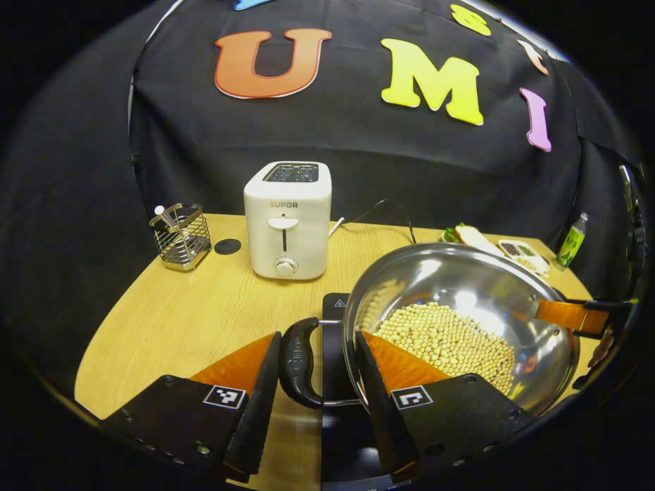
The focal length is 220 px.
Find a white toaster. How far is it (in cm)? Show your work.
Position in the image: (288, 189)
Opposite edges: (246, 218), (328, 222)
Apparent size = sqrt((328 - 246)^2 + (222 - 218)^2) = 82 px
Physical size ≈ 11.4 cm
Depth = focal length * physical size / apparent size = 220 * 11.4 / 82 = 30.6 cm
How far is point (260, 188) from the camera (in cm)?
28.1
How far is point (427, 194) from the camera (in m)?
0.590
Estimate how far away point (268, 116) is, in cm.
46.6
